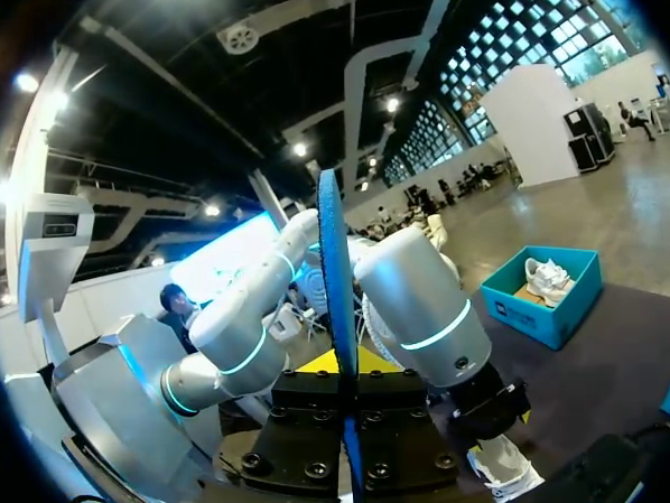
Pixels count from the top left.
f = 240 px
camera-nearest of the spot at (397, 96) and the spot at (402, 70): spot at (402, 70)
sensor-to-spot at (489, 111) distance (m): 4.4
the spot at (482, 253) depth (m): 3.3
